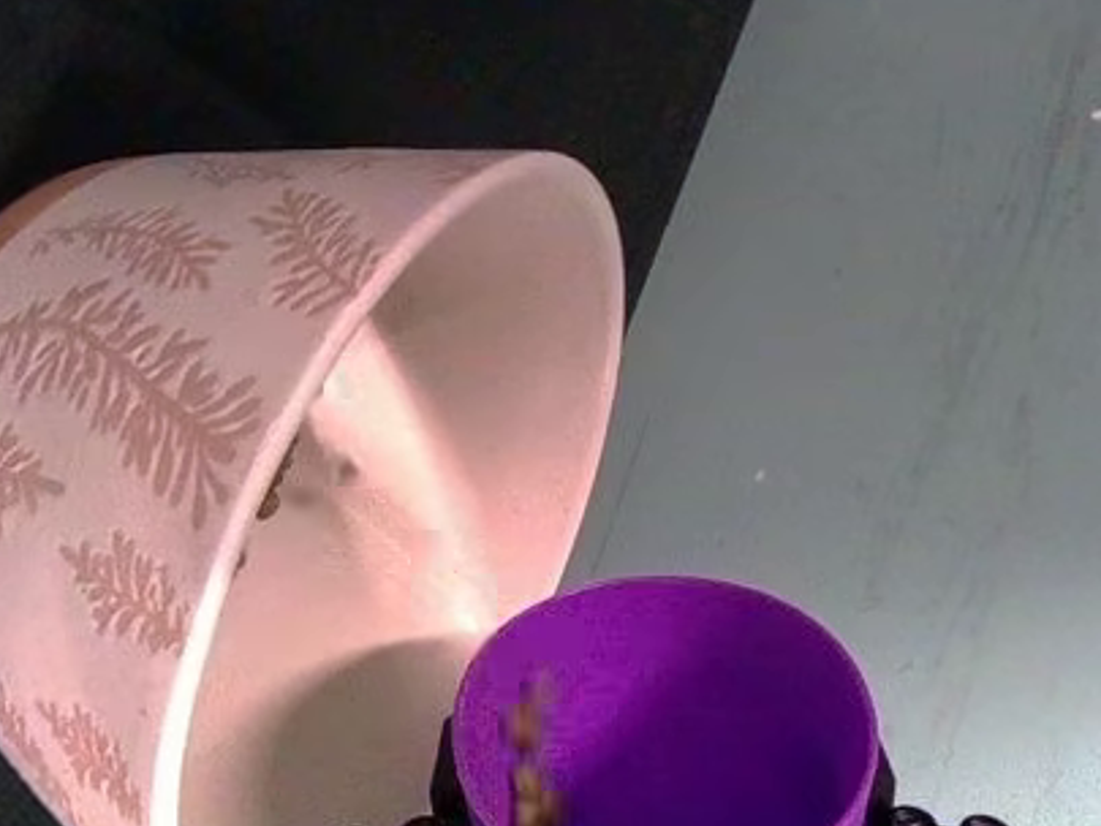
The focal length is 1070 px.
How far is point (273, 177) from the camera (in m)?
0.155
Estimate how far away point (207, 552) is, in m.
0.117
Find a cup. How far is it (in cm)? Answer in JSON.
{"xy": [232, 438], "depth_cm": 12.0}
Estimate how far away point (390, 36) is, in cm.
25.0
